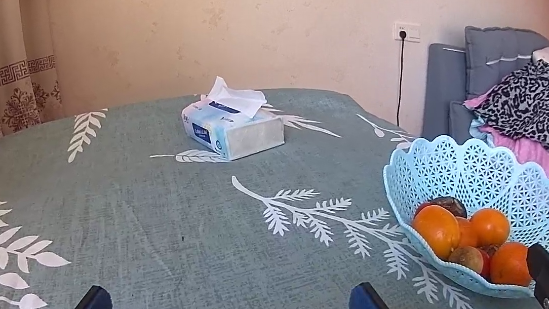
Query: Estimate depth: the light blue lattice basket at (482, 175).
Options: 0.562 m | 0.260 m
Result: 0.260 m
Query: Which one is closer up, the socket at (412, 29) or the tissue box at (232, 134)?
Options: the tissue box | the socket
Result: the tissue box
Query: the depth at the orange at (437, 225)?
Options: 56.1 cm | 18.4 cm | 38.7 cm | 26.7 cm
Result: 18.4 cm
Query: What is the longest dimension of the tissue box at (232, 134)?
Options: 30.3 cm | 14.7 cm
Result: 14.7 cm
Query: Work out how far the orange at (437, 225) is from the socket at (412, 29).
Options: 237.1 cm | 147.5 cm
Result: 147.5 cm
